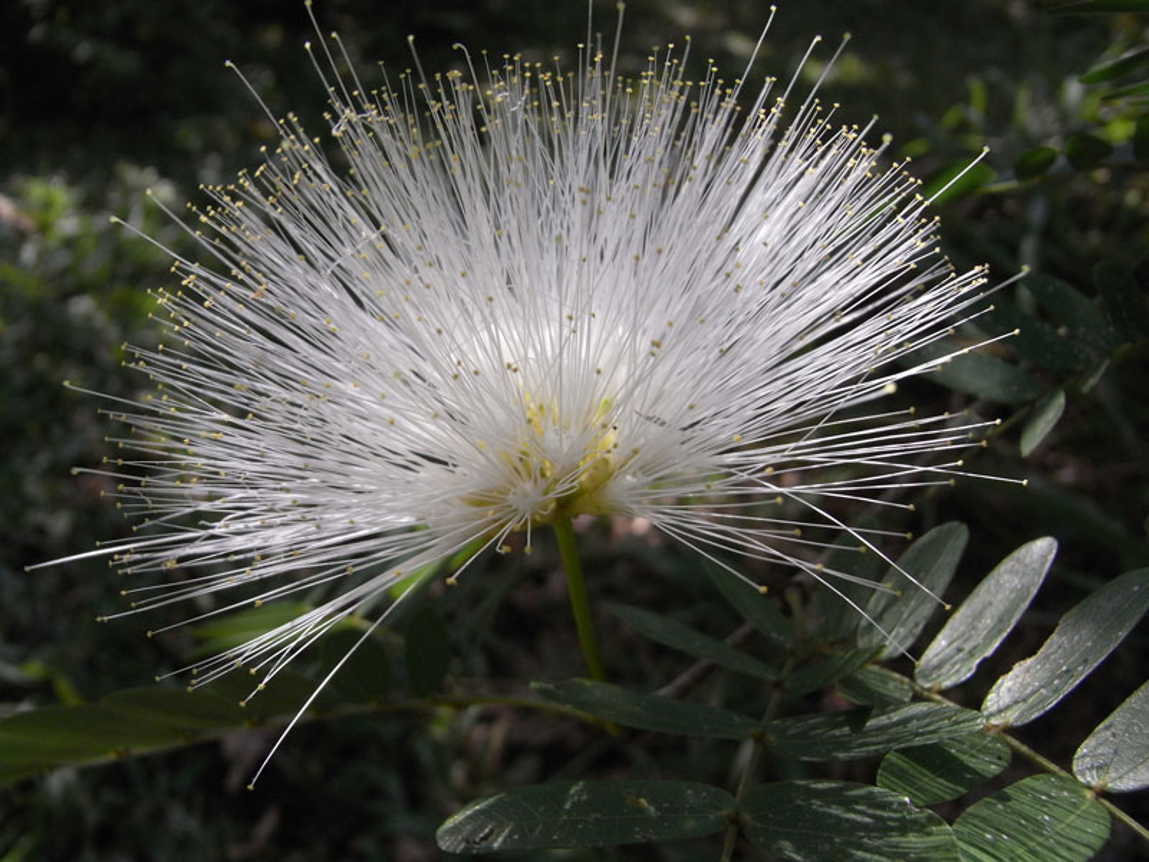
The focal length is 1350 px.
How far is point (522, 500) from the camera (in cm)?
11.0
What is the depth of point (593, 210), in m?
0.12
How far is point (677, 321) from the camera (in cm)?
11.1
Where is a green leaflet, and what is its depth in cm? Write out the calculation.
Pixel: (588, 816)
Edges: (435, 833), (731, 805)
Apparent span = sqrt((731 - 435)**2 + (833 - 805)**2) = 297 px
Actual span ~ 2.1 cm
Distance from the camera = focal length * actual span / apparent span = 1350 * 2.1 / 297 = 9.5 cm
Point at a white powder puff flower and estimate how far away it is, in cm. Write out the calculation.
Pixel: (533, 335)
Edges: (124, 421), (978, 270)
Apparent span = sqrt((978 - 124)**2 + (421 - 270)**2) = 867 px
Actual span ~ 7.4 cm
Distance from the camera = focal length * actual span / apparent span = 1350 * 7.4 / 867 = 11.5 cm
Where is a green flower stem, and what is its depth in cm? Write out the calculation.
Pixel: (579, 596)
Edges: (560, 517), (598, 681)
Apparent span = sqrt((598 - 560)**2 + (681 - 517)**2) = 168 px
Actual span ~ 1.5 cm
Distance from the camera = focal length * actual span / apparent span = 1350 * 1.5 / 168 = 12.1 cm
